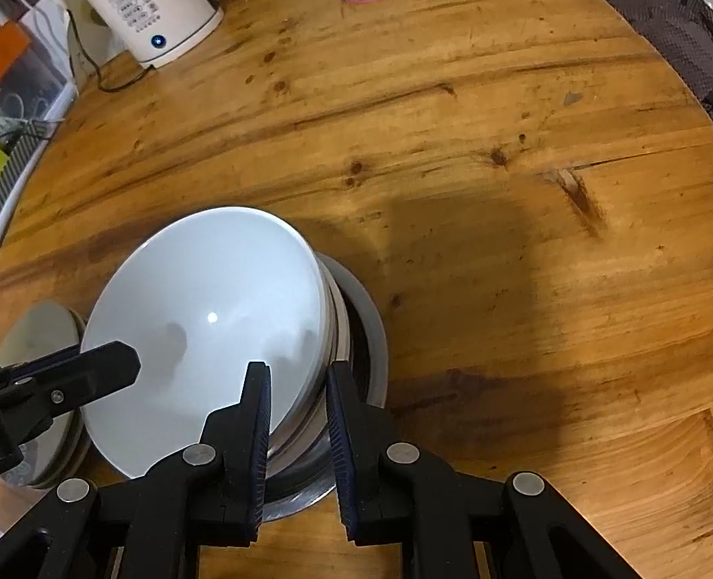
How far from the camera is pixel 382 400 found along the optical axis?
0.149 meters

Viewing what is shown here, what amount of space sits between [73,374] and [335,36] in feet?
1.189

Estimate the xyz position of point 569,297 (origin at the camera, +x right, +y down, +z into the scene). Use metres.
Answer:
(0.104, 0.005, 0.180)

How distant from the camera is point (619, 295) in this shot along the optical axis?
17.2 cm

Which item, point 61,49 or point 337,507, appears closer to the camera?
point 337,507

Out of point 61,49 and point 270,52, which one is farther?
point 61,49

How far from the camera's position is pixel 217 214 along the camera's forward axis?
0.162 m

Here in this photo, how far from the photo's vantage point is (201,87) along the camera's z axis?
1.242 feet

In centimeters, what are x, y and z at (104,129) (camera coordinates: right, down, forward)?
(-31.9, -20.7, 42.6)

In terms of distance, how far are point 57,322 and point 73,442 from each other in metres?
0.093

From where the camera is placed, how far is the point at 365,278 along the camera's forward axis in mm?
219

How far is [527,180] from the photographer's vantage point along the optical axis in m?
0.213

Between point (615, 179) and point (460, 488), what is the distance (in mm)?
203

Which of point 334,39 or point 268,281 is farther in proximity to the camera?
point 334,39

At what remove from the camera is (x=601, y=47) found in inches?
9.32

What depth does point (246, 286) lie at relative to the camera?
171 mm

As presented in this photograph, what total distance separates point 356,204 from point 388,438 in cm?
17.5

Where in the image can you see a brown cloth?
(695, 48)
